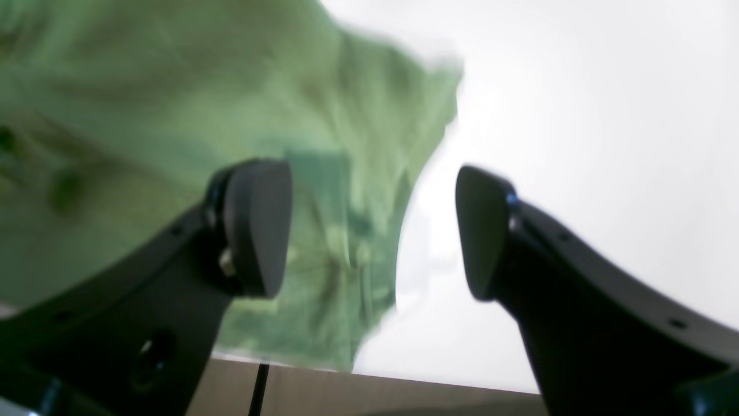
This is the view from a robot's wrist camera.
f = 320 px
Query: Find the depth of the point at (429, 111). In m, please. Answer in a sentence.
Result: The point at (429, 111) is at a depth of 0.210 meters.
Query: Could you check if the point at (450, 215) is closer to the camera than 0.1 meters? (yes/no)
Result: No.
